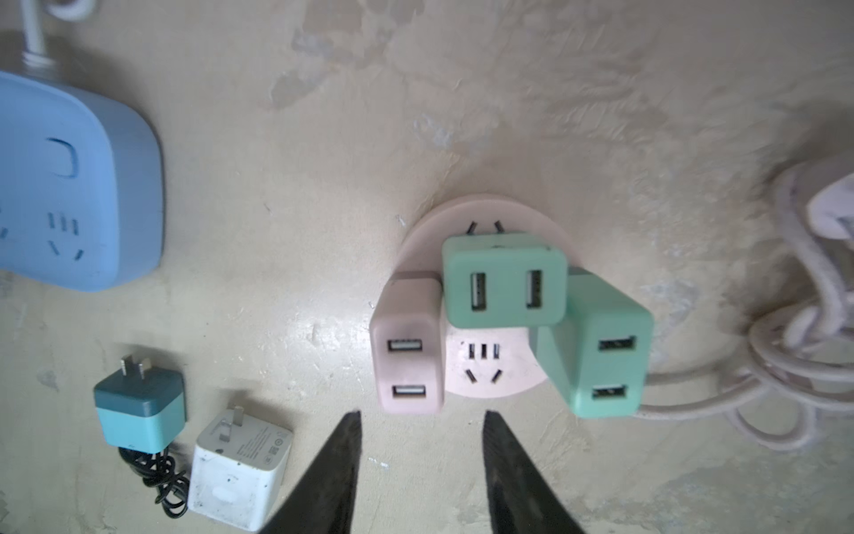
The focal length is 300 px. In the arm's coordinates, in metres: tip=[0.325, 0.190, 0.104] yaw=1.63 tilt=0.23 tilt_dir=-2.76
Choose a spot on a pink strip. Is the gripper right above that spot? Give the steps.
Pink strip: at (497, 370)
Spot straight below the gripper: (427, 397)
Offset right in the picture ≈ 0.034 m
Offset up in the picture ≈ -0.017 m (measured parallel to the ground, though from here the point appears above the landing spot)
Picture right, in the arm's axes = (cos(yaw), sin(yaw)) = (cos(1.63), sin(1.63)) = (-0.059, 0.998)
Picture up, in the arm's axes = (-sin(yaw), cos(yaw)) = (-0.998, -0.059)
Move = offset right × picture right + offset up × picture up = 0.034 × (-0.059, 0.998) + (-0.017) × (-0.998, -0.059) = (0.015, 0.035) m
New position = tip + move = (0.325, 0.190) + (0.015, 0.035) = (0.340, 0.225) m
Distance to move = √(0.015² + 0.035²) = 0.038 m
Lined up (within 0.02 m)? 0.038 ≥ 0.02, so no
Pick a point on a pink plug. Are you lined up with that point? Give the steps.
Pink plug: at (405, 344)
Spot straight below the gripper: (427, 397)
Offset right in the picture ≈ -0.008 m
Offset up in the picture ≈ 0.019 m
Picture right, in the arm's axes = (cos(yaw), sin(yaw)) = (cos(1.63), sin(1.63)) = (-0.059, 0.998)
Picture up, in the arm's axes = (-sin(yaw), cos(yaw)) = (-0.998, -0.059)
Move = offset right × picture right + offset up × picture up = -0.008 × (-0.059, 0.998) + 0.019 × (-0.998, -0.059) = (-0.018, -0.009) m
New position = tip + move = (0.325, 0.190) + (-0.018, -0.009) = (0.307, 0.181) m
Distance to move = √((-0.018)² + (-0.009)²) = 0.02012 m
Lined up (within 0.02 m)? 0.02012 ≥ 0.02, so no
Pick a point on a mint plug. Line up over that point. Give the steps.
Mint plug: at (504, 281)
Spot straight below the gripper: (427, 397)
Offset right in the picture ≈ 0.025 m
Offset up in the picture ≈ 0.044 m
Picture right, in the arm's axes = (cos(yaw), sin(yaw)) = (cos(1.63), sin(1.63)) = (-0.059, 0.998)
Picture up, in the arm's axes = (-sin(yaw), cos(yaw)) = (-0.998, -0.059)
Move = offset right × picture right + offset up × picture up = 0.025 × (-0.059, 0.998) + 0.044 × (-0.998, -0.059) = (-0.045, 0.022) m
New position = tip + move = (0.325, 0.190) + (-0.045, 0.022) = (0.280, 0.212) m
Distance to move = √((-0.045)² + 0.022²) = 0.050 m
Already lined up (within 0.02 m)? 0.050 ≥ 0.02, so no
